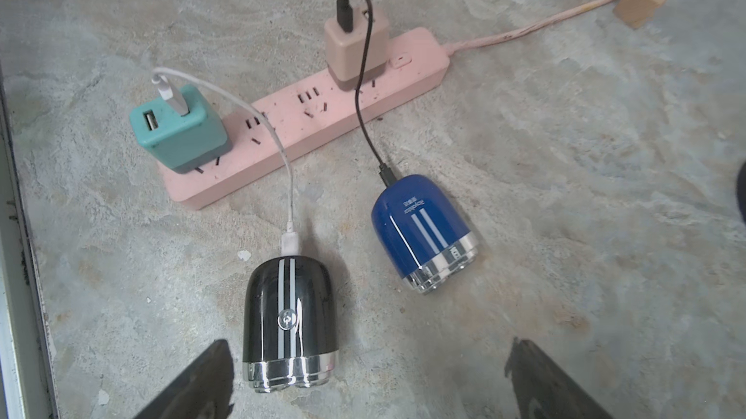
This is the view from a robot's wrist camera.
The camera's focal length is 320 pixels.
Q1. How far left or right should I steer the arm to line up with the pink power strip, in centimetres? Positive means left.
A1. 4.5

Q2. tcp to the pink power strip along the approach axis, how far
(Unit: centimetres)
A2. 17.1

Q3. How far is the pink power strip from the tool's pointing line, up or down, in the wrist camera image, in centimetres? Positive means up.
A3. 1.4

